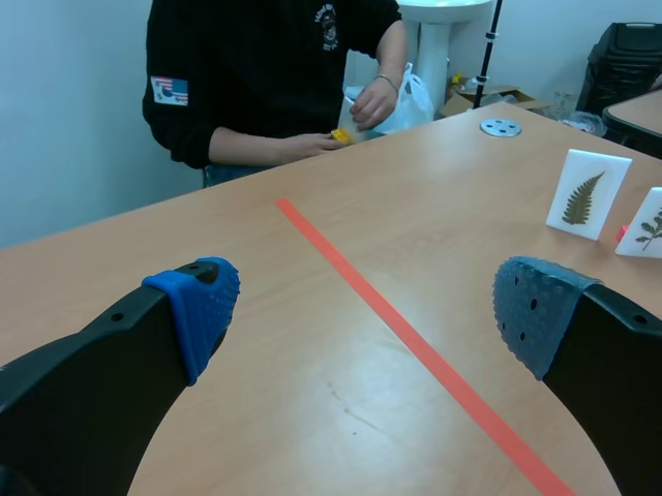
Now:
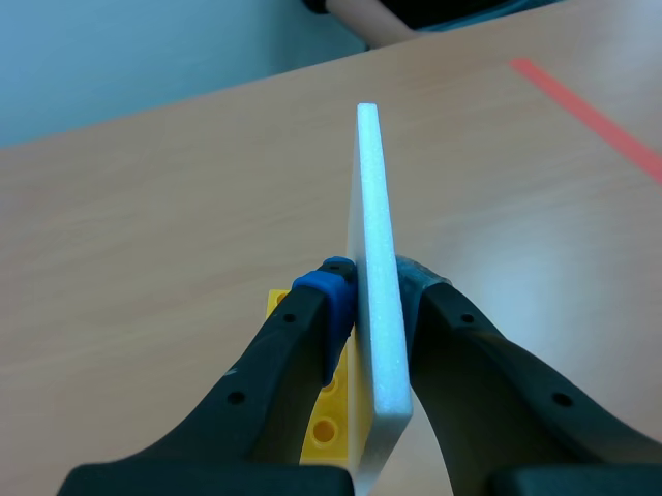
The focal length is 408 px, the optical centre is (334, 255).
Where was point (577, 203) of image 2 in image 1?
[297, 295]
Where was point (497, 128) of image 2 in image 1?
[258, 250]
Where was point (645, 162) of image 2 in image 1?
[339, 265]
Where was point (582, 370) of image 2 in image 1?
[282, 396]
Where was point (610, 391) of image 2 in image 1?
[294, 404]
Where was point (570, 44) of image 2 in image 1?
[313, 187]
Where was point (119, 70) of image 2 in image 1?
out of view
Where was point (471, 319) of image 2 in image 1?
on the gripper
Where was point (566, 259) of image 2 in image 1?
[284, 332]
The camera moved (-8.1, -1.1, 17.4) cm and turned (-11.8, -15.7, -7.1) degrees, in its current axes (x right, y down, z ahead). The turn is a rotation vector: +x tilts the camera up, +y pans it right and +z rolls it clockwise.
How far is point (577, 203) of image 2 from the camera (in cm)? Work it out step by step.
In image 1: (297, 295)
Lens distortion: small
With the camera's turn undone = (297, 295) rotated by (11.8, 15.7, 7.1) degrees = (410, 212)
Shift in x = 410 − 577 = -167 px
Pixels from centre = 410 − 334 = 76 px
Depth = (focal length × move right − pixels from centre × move ahead) / shift = (408 × (-8.1) − 76 × 17.4) / (-167) = (-3304.8 − 1322.4) / (-167) = -4627.2 / (-167) = 27.7 cm
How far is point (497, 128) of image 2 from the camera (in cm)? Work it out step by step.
In image 1: (258, 250)
Lens distortion: small
With the camera's turn undone = (258, 250) rotated by (11.8, 15.7, 7.1) degrees = (377, 162)
Shift in x = 377 − 497 = -120 px
Pixels from centre = 377 − 334 = 43 px
Depth = (focal length × move right − pixels from centre × move ahead) / shift = (408 × (-8.1) − 43 × 17.4) / (-120) = (-3304.8 − 748.2) / (-120) = -4053 / (-120) = 33.8 cm
